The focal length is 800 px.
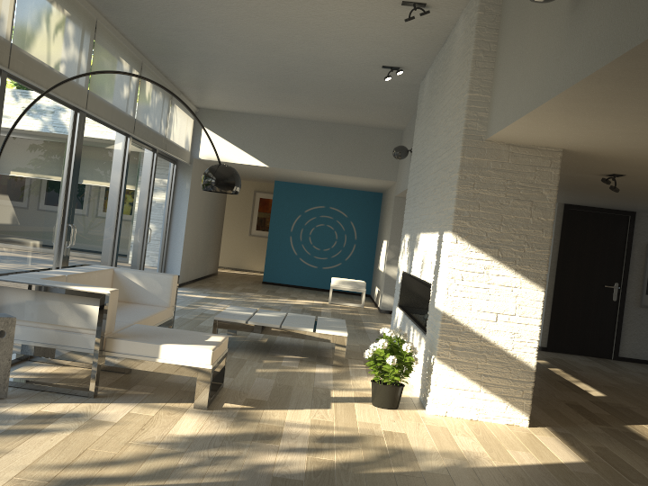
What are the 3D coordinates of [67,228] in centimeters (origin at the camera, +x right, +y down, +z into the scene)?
(-247, -14, 759)

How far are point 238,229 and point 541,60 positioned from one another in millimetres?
16725

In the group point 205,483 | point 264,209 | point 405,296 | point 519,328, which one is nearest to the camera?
point 205,483

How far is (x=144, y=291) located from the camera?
6.88 meters

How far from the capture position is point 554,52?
13.2 ft

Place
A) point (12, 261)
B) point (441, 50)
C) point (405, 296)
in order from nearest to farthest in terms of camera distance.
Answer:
point (12, 261) < point (441, 50) < point (405, 296)

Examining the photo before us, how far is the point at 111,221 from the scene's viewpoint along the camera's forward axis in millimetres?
9228

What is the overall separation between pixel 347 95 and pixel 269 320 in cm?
427

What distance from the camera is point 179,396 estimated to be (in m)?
5.18

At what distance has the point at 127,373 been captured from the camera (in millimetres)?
5666

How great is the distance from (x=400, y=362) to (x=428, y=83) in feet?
12.2

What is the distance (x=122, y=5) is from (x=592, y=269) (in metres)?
6.83

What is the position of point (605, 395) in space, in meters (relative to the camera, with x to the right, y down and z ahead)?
(2.59, 1.41, 7.54)

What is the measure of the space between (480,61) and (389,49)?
2.35 meters

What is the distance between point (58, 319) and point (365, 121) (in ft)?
28.2

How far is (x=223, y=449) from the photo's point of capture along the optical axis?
4.09m

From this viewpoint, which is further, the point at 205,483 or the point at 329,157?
the point at 329,157

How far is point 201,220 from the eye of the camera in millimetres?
14925

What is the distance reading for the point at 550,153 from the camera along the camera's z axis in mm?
5628

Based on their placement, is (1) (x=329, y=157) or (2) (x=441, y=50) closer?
(2) (x=441, y=50)

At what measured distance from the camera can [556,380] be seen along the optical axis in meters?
8.13

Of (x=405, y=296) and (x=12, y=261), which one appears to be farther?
(x=405, y=296)

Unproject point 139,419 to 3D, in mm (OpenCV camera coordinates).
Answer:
(-1042, 996, 4453)
